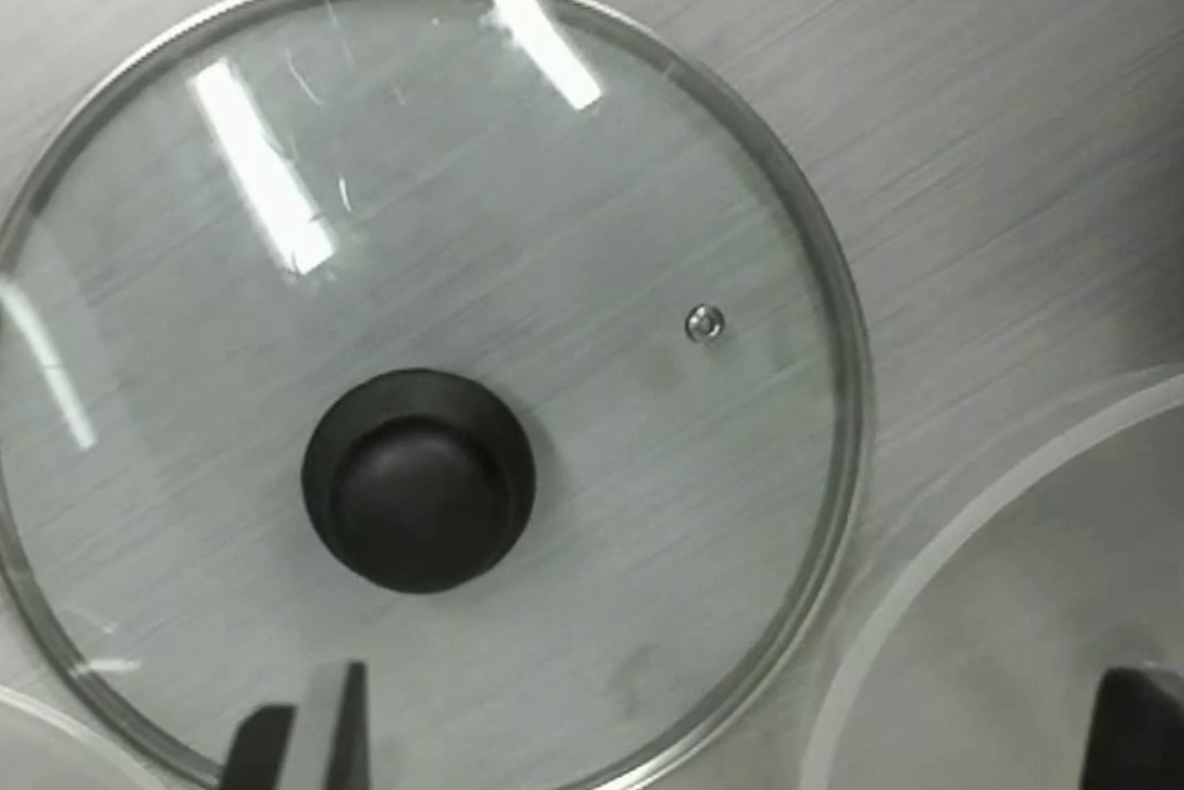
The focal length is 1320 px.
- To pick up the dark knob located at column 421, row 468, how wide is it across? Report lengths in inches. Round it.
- 2in.
